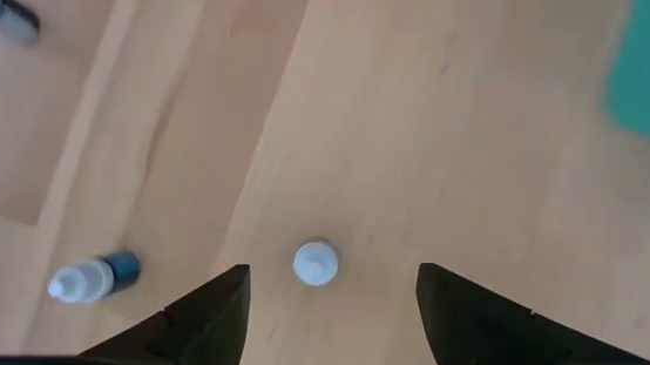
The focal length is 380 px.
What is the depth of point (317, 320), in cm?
18.1
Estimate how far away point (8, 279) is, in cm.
18.6
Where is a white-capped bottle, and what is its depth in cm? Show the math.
Position in the image: (316, 263)
Opposite edges: (292, 262), (339, 262)
Span in pixels = 339 - 292 = 47 px
Real span ≈ 2.1 cm
Distance = focal length × real span / span in pixels = 380 × 2.1 / 47 = 17.0 cm
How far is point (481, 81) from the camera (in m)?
0.182
